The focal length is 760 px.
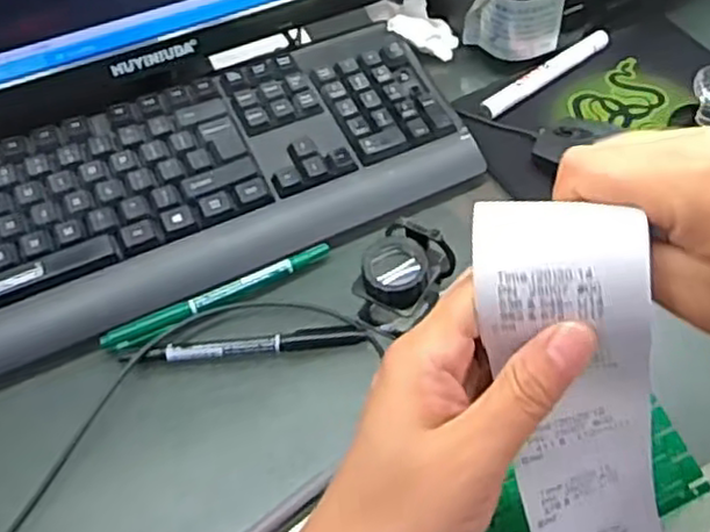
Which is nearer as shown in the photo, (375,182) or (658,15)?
(375,182)

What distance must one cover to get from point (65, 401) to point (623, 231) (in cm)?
35.2

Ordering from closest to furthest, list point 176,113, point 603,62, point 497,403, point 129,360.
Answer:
point 497,403, point 129,360, point 176,113, point 603,62

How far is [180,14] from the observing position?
1.722 ft

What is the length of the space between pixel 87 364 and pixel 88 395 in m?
0.02

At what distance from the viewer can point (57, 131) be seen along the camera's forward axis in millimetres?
549

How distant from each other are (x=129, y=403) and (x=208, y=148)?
6.67 inches

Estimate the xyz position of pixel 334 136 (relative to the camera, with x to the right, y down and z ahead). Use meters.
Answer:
(-0.013, -0.092, 0.540)

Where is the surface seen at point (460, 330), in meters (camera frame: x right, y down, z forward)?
(0.036, 0.021, 0.255)

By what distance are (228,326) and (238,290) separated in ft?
0.08

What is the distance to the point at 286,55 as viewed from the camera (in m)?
0.58

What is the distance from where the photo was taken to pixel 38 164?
53.2 cm

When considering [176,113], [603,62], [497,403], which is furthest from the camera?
[603,62]

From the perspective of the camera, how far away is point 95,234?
19.91 inches

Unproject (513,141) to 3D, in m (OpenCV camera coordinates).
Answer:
(0.119, -0.094, 0.558)

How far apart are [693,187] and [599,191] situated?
3.0 centimetres

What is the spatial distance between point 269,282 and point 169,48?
0.18 metres

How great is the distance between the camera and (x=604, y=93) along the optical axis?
59.1 centimetres

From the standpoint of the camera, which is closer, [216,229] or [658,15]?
[216,229]

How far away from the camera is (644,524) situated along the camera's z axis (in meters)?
0.33

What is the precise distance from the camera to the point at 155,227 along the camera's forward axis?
1.664 ft

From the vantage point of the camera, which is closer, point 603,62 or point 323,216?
point 323,216

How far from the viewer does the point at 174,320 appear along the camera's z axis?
0.49 meters
